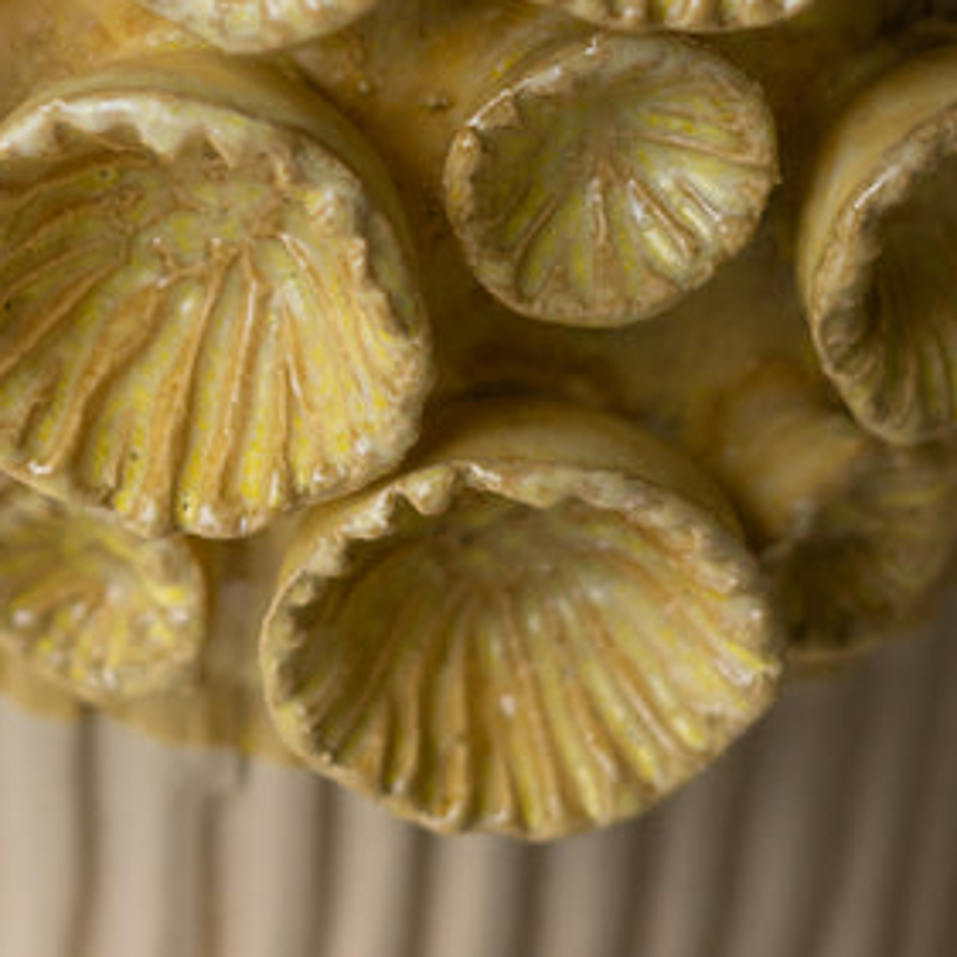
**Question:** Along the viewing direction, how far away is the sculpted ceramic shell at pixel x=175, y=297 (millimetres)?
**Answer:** The distance from the camera to the sculpted ceramic shell at pixel x=175, y=297 is 484 mm.

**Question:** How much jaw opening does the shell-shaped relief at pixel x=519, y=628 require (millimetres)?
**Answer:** A gripper closing on the shell-shaped relief at pixel x=519, y=628 needs an opening of about 37 mm.

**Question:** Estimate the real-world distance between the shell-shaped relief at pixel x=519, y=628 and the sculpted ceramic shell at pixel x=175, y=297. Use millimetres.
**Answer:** The distance of the shell-shaped relief at pixel x=519, y=628 from the sculpted ceramic shell at pixel x=175, y=297 is about 47 mm.

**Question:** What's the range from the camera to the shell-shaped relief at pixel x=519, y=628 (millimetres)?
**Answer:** The shell-shaped relief at pixel x=519, y=628 appears at a camera distance of 504 mm.

